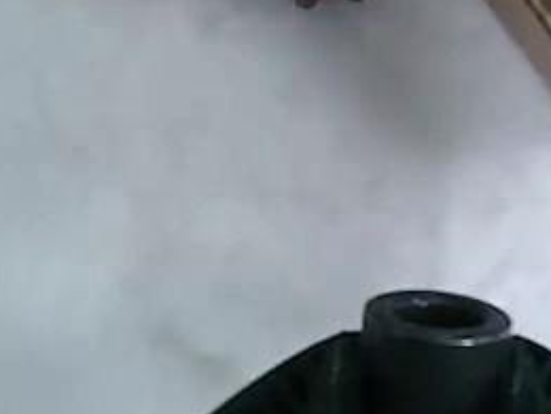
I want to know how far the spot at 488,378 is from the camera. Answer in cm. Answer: 11.8
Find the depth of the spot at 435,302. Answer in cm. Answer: 12.9
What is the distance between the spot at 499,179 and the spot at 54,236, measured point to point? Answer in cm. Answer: 7.5
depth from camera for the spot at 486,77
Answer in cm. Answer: 16.2
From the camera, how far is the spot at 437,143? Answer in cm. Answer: 16.3
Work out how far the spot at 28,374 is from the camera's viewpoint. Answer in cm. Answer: 16.8
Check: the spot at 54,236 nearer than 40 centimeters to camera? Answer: yep
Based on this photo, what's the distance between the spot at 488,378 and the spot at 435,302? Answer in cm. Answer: 1.5
